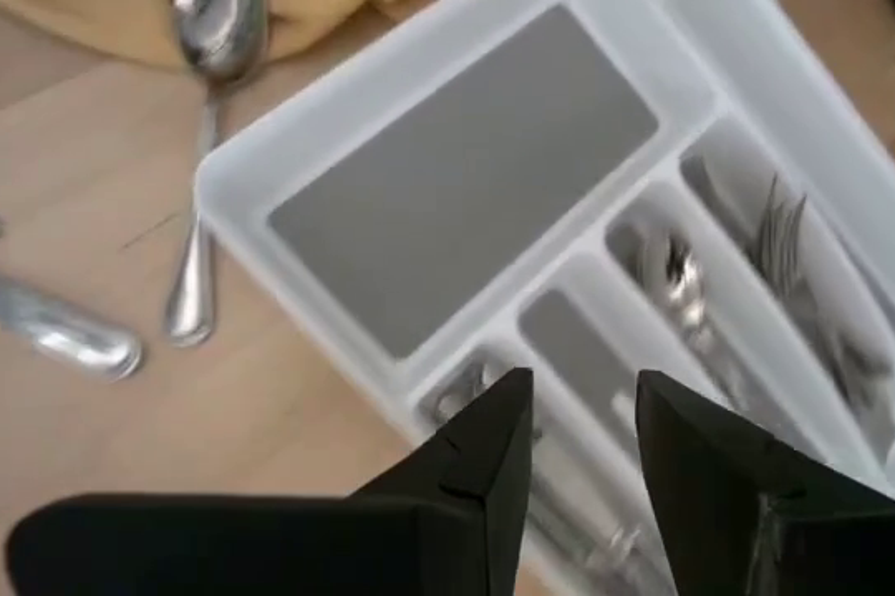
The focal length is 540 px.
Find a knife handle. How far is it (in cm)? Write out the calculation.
Pixel: (60, 333)
Edges: (46, 355), (70, 302)
Span in the image = √((70 − 46)² + (355 − 302)²) = 58 px
True span ≈ 2.4 cm
Depth = focal length × true span ÷ span in the image = 540 × 2.4 ÷ 58 = 22.3 cm
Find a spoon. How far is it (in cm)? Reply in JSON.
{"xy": [191, 297], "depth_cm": 24.1}
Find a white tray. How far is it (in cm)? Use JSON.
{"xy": [302, 123], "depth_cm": 22.8}
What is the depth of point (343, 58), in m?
0.274
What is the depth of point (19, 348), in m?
0.221
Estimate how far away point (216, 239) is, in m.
0.248
